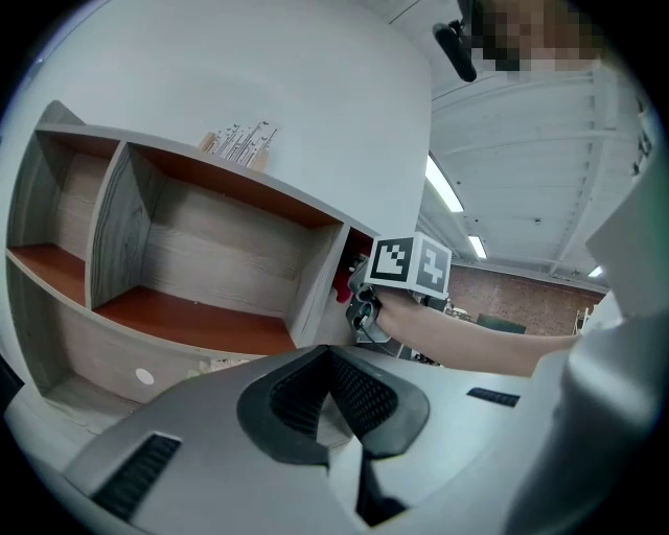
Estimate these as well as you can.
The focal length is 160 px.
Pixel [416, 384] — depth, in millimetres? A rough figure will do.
Measured from the camera, pixel [416, 384] is 56 mm away.
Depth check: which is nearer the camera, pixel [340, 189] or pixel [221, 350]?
From the camera's viewpoint, the closer of pixel [340, 189] and pixel [221, 350] is pixel [221, 350].
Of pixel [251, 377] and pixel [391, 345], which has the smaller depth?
Checking pixel [251, 377] against pixel [391, 345], the one with less depth is pixel [251, 377].
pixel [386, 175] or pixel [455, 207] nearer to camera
Pixel [386, 175] and pixel [455, 207] differ in depth, and the closer of them is pixel [386, 175].
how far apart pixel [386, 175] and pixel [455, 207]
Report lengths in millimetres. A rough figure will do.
The vector from pixel [386, 175] to pixel [455, 207] has a length of 2065 mm.
